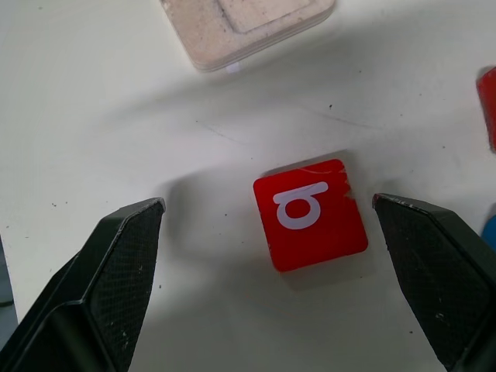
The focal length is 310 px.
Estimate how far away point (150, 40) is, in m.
0.123
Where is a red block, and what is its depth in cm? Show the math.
Location: (307, 204)
Opposite edges: (298, 169), (322, 260)
Span in the image = √((322 - 298)² + (260 - 169)²) = 94 px
Actual span ≈ 3.2 cm
Depth = focal length × actual span / span in the image = 310 × 3.2 / 94 = 10.6 cm
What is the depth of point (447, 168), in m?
0.114
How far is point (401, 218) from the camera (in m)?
0.085
